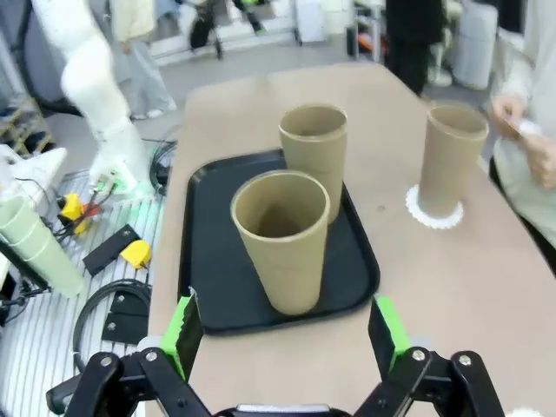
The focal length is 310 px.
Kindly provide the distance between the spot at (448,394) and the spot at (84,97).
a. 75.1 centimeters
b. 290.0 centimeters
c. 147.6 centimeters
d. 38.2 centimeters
a
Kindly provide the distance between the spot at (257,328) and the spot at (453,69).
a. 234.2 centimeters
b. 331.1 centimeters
b
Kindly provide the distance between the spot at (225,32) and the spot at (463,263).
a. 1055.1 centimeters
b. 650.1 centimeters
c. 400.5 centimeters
c
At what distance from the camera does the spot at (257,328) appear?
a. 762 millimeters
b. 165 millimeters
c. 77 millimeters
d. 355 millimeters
d
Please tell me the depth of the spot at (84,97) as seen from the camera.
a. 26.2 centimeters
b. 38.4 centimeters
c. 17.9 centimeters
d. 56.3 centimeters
d
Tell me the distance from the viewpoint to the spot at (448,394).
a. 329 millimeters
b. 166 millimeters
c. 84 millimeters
c
